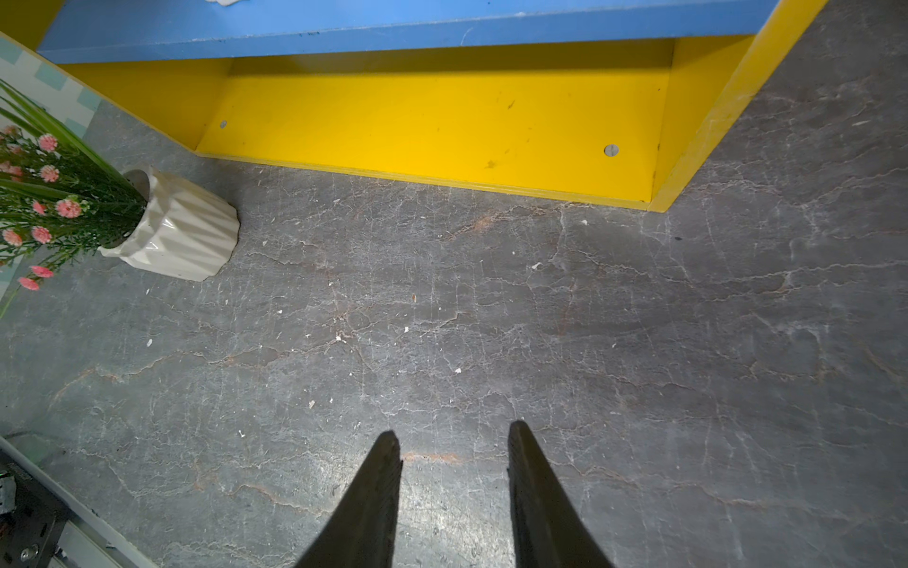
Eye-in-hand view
| fingers-to-pink-flowered potted plant at (71, 208) vertical offset, tool frame | up by 32 millimeters |
| the pink-flowered potted plant at (71, 208) left-right relation to gripper | left |
| measured fingertip distance to the white pot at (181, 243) | 329 millimeters |
| jaw tips to the pink-flowered potted plant at (71, 208) forward along the approach axis | 138 millimeters |
